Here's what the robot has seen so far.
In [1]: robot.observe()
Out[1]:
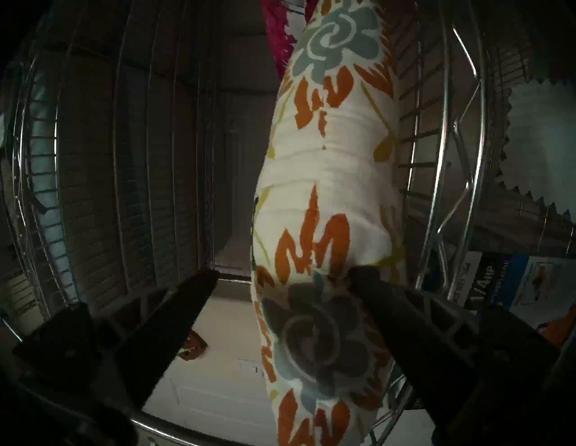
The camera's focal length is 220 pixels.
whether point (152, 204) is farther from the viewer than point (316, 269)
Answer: yes
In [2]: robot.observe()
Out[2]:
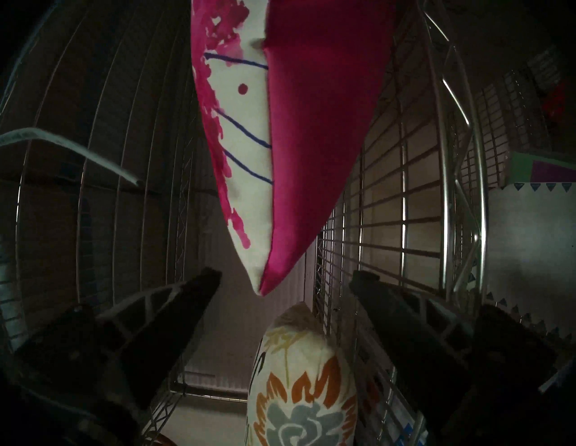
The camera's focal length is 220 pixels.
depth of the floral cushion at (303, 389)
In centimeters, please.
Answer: Close to 13.5 cm.
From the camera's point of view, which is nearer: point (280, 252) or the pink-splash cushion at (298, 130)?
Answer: That's the pink-splash cushion at (298, 130).
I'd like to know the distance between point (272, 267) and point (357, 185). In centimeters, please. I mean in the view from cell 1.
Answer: Best guess: 5.6 cm.
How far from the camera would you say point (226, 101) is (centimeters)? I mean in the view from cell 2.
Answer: The depth is 11.5 cm.
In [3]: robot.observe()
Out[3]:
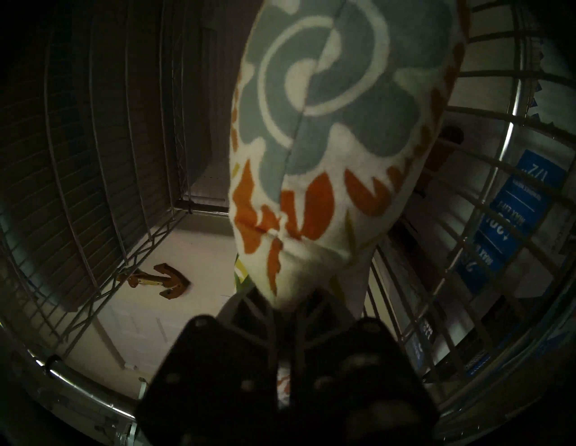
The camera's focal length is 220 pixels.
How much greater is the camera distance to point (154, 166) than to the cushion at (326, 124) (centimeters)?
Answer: Around 34.1 cm deeper.
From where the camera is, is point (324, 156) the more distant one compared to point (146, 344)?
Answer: no
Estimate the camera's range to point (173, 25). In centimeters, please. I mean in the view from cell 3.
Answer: 34.5 cm or so.
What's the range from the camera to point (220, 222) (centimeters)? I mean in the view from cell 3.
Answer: Approximately 63.4 cm.
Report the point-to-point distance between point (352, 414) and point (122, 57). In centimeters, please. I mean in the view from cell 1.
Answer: My estimate is 46.7 cm.
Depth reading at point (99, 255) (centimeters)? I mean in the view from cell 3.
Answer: Somewhere near 29.1 cm.
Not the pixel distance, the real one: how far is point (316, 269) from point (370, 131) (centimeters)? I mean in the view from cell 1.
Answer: Around 7.3 cm, point to point.
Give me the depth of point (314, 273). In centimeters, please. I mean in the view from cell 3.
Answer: Approximately 7.8 cm.
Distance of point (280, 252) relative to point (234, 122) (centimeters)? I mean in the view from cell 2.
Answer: Approximately 8.0 cm.
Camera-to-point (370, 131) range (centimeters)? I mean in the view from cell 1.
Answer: 10.6 cm from the camera.
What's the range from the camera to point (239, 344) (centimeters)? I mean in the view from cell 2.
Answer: Its depth is about 67.6 cm.
